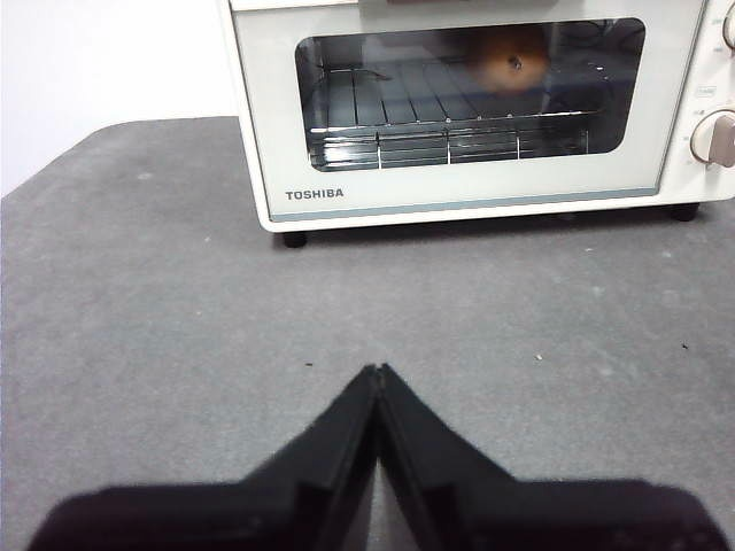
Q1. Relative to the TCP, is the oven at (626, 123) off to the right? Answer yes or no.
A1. Yes

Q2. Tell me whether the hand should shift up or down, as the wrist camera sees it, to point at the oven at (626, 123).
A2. up

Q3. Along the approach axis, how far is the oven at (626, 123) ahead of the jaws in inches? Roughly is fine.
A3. 11

